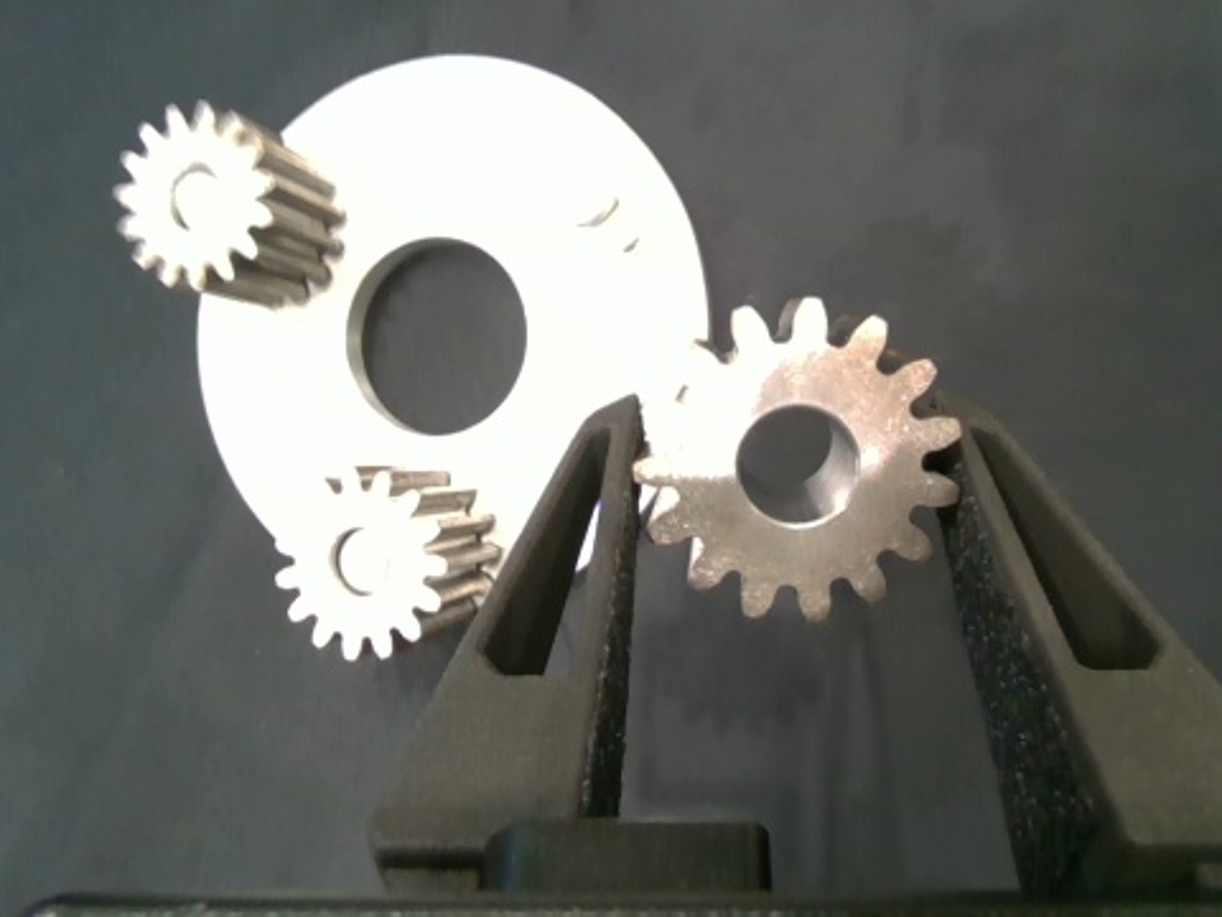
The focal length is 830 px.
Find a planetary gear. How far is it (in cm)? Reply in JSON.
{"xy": [385, 548], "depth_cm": 18.3}
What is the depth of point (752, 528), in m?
0.10
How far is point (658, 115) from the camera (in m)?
0.20
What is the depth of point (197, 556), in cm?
22.8
